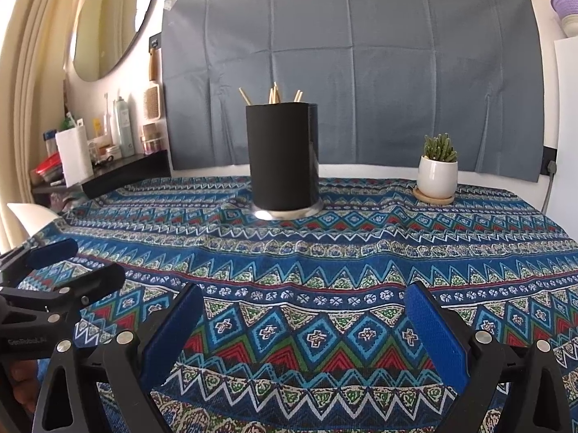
Q: Work out which of the black holder @ x=282, y=131 and the small potted cactus is closer to the camera.
A: the black holder
Q: How wide does the black holder @ x=282, y=131 measure?
A: 9.8 cm
Q: Please, the length of the black holder @ x=282, y=131?
A: 16.1 cm
